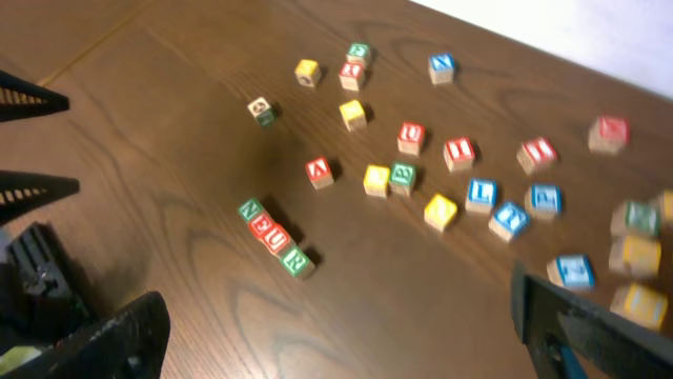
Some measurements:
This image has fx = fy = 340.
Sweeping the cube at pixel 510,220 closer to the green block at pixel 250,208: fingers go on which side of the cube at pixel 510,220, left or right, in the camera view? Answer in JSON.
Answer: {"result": "right"}
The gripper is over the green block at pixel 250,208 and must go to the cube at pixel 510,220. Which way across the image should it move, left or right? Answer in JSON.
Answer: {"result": "right"}
